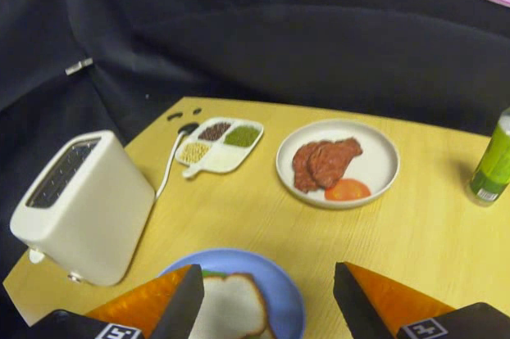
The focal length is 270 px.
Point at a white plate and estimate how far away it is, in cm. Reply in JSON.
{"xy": [374, 166], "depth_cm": 43.1}
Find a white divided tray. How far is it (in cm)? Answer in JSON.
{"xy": [225, 155], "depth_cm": 49.4}
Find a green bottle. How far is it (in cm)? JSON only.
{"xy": [483, 188], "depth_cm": 30.6}
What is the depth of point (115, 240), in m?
0.31
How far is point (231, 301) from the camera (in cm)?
26.8
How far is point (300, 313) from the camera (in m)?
0.25
